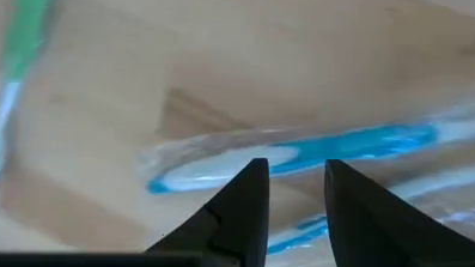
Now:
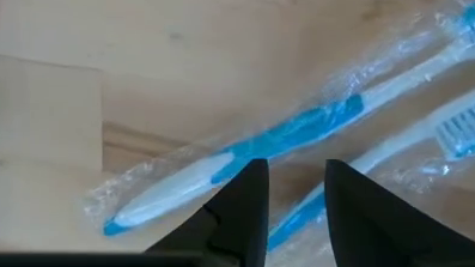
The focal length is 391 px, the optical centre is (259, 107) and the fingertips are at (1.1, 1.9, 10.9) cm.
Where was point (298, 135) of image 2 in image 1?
[366, 148]
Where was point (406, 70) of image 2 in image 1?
out of view
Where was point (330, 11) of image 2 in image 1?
[435, 40]
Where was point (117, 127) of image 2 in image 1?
[185, 95]
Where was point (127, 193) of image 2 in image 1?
[179, 158]
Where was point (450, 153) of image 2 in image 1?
out of view
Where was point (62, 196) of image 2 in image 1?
[113, 146]
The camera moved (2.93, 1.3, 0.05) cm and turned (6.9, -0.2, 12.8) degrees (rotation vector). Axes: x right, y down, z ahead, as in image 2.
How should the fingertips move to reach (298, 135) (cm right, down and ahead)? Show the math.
In image 1: (366, 148)
Lens distortion: small
With the camera's turn undone = (366, 148) rotated by (-6.9, 0.2, -12.8) degrees = (381, 171)
Disparity in x = 381 - 298 = 83 px
Pixels from centre = 381 - 259 = 122 px
Depth = (focal length × move right - pixels from centre × move ahead) / disparity = (391 × 2.93 - 122 × 0.05) / 83 = (1145.63 - 6.1) / 83 = 1139.53 / 83 = 13.7 cm
Right of the camera = (x - centre x) × depth / focal length = (298 - 259) × 13.7 / 391 = 1.4 cm
Down from the camera = (y - centre y) × depth / focal length = (135 - 107) × 13.7 / 391 = 1.0 cm
Offset = (right, down, depth) - fingertips = (1.4, 1.0, 13.7) - (1.1, 1.9, 10.9) = (0.3, -0.9, 2.8) cm
Between the fingers? no
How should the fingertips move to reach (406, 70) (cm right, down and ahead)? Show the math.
In image 1: out of view, so can't triangulate
Estimated depth ≈ 12.6 cm
Right of the camera = (x - centre x) × depth / focal length = (406 - 259) × 12.6 / 391 = 4.7 cm
Down from the camera = (y - centre y) × depth / focal length = (70 - 107) × 12.6 / 391 = -1.2 cm
Offset = (right, down, depth) - fingertips = (4.7, -1.2, 12.6) - (1.1, 1.9, 10.9) = (3.6, -3.1, 1.7) cm
Between the fingers? no
